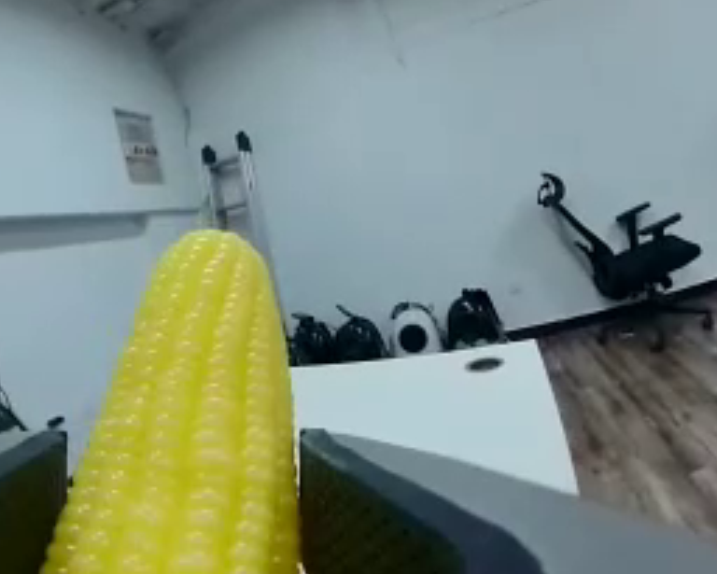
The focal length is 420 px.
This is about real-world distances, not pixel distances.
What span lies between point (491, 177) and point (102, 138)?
2.514 m

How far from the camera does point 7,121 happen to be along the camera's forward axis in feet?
4.836

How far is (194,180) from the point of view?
314.6cm

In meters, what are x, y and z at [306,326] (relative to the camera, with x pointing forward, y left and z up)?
(3.046, 0.353, -0.279)

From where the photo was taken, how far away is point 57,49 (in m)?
1.824

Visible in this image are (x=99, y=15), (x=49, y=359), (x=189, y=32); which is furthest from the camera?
(x=189, y=32)

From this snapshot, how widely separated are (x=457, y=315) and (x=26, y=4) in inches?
129.08

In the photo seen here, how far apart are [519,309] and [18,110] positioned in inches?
127.82

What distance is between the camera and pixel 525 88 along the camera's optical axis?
2695mm

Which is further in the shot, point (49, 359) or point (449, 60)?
point (449, 60)

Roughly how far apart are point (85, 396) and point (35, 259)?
80.6cm

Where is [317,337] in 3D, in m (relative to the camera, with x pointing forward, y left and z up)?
(3.016, 0.270, -0.351)

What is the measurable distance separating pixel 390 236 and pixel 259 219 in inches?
37.93

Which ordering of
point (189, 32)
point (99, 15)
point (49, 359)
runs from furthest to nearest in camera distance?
point (189, 32)
point (99, 15)
point (49, 359)

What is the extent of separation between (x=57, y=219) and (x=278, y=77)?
6.409 ft

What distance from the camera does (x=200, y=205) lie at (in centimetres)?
316.5

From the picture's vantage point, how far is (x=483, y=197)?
2.870 m

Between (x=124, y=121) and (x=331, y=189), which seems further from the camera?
(x=331, y=189)

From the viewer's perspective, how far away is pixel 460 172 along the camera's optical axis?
286.3 centimetres

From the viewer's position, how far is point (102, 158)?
2.144 m

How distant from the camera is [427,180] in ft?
9.541

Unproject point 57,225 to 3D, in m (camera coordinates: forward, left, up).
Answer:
(1.860, 1.588, 0.306)

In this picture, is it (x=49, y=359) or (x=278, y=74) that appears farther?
(x=278, y=74)
